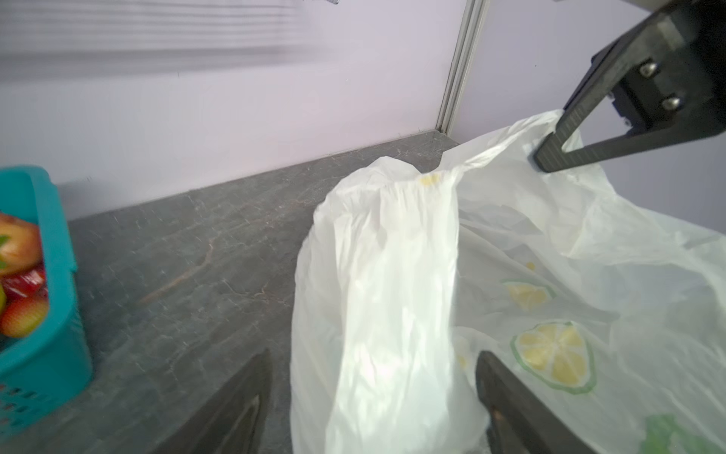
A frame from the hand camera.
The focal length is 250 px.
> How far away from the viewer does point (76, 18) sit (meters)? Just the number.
0.303
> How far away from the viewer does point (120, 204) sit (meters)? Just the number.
0.417
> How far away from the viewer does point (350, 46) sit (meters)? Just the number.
0.507
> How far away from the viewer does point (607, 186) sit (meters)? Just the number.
0.164
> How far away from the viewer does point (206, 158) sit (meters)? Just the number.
0.460
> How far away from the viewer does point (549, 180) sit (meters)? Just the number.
0.172
